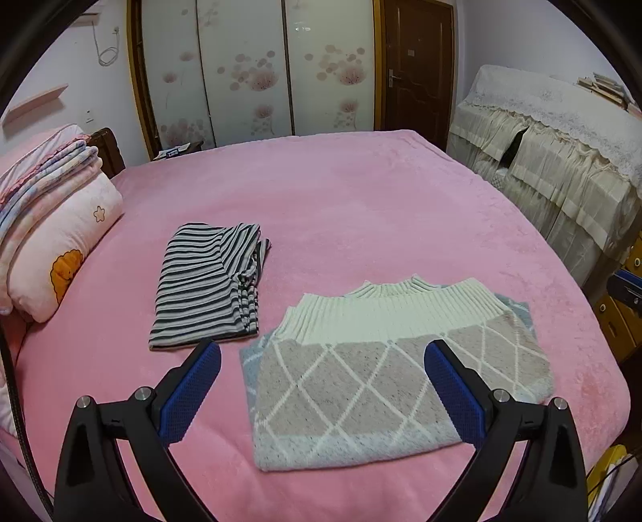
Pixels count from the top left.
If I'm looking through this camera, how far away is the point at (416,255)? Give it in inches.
around 19.3 in
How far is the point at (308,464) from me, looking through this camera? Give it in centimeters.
around 22.5 cm
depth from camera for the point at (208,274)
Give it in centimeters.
around 44.4 cm
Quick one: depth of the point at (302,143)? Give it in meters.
around 1.164 m
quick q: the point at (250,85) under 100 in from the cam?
yep
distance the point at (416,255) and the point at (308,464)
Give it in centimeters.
around 42.9 cm
